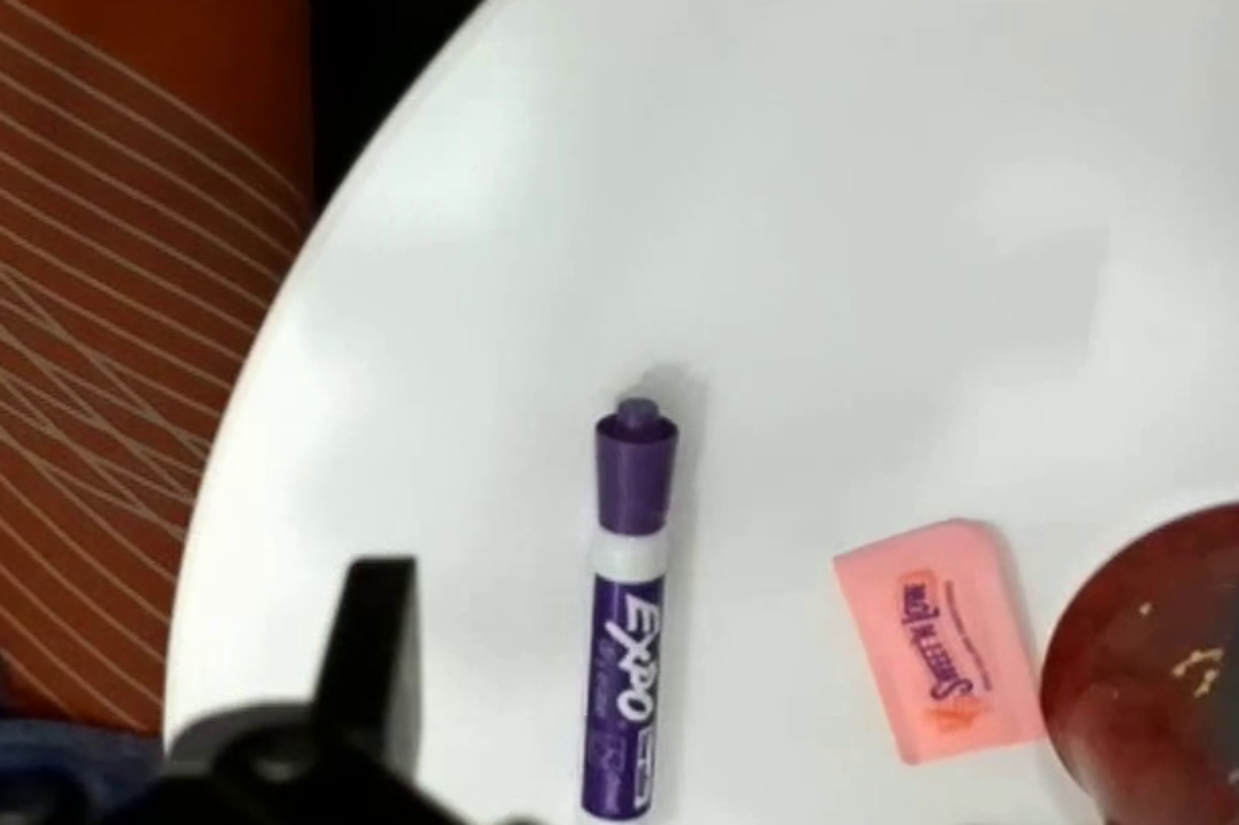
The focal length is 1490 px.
camera depth of the pink packet (centimetres) ... 34.8
the pink packet aperture needed (centimetres) ... 3.6
